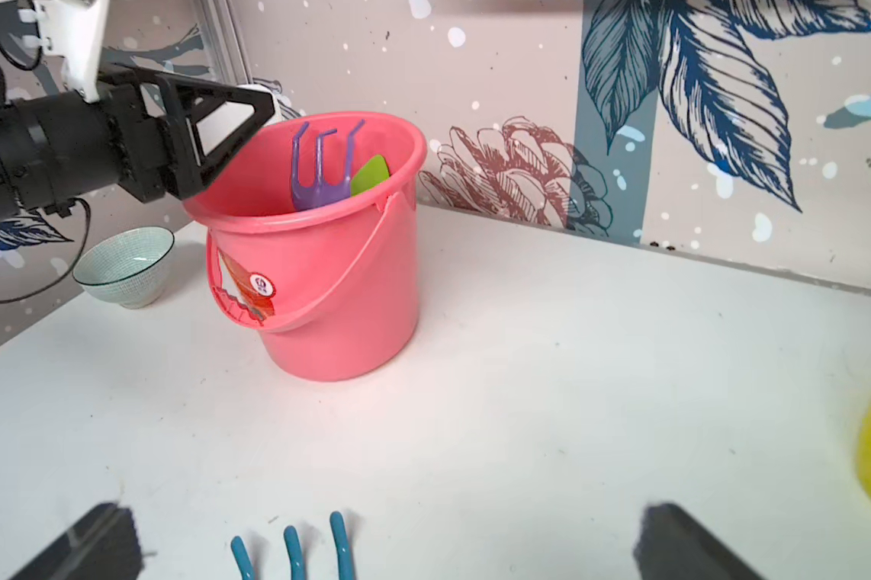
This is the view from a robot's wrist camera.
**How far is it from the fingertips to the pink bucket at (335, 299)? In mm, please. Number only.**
301

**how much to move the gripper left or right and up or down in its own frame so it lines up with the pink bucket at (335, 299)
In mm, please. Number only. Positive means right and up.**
-43, -129

